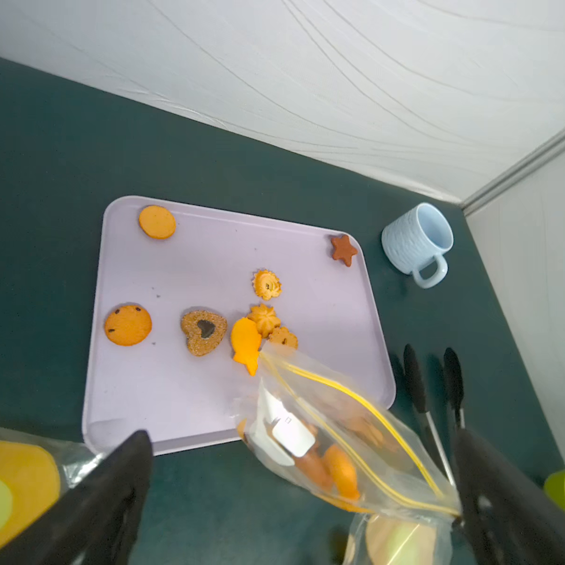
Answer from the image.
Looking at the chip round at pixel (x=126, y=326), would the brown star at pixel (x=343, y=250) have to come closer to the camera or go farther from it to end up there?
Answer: closer
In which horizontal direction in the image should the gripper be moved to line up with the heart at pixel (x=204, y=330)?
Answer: left
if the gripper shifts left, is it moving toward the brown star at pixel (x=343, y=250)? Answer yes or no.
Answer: no
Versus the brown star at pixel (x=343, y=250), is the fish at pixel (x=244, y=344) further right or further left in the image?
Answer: left
